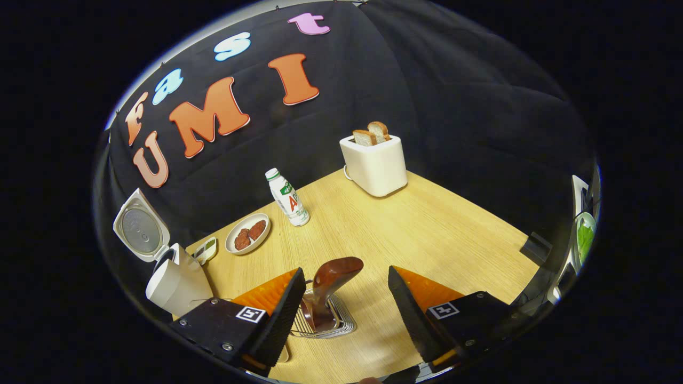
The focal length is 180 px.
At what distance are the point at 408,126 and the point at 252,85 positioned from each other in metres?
0.83

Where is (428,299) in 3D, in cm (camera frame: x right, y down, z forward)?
(5.3, 7.4, 7.8)

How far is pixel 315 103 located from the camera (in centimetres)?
64.1

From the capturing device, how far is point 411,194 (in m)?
0.44

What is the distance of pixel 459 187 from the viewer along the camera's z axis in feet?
2.48

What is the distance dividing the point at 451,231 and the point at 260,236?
1.633ft

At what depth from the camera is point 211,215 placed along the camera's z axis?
2.301 ft

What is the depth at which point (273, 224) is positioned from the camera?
54.0 centimetres

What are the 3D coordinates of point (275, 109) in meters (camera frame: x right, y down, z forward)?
(-0.291, -0.415, 0.597)

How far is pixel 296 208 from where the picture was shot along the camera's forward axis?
44.8 centimetres

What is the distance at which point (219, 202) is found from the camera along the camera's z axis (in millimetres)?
692

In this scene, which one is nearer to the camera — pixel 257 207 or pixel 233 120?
pixel 233 120

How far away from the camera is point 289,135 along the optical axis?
2.213ft

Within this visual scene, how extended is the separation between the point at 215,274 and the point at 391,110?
1.10 meters

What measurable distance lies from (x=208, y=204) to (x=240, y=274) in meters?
0.55

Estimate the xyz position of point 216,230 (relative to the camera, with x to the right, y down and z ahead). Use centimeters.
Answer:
(-71.6, 22.3, 74.7)

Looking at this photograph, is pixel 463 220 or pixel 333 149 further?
pixel 333 149

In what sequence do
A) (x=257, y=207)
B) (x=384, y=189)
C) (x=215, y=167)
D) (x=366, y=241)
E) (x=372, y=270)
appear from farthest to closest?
1. (x=257, y=207)
2. (x=215, y=167)
3. (x=384, y=189)
4. (x=366, y=241)
5. (x=372, y=270)

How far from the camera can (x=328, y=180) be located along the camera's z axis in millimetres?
690

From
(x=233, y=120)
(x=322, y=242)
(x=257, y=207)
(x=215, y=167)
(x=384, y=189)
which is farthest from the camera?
(x=257, y=207)

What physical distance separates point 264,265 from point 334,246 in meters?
0.20

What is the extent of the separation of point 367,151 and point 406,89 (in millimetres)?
698

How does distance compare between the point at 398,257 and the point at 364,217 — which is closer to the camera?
the point at 398,257
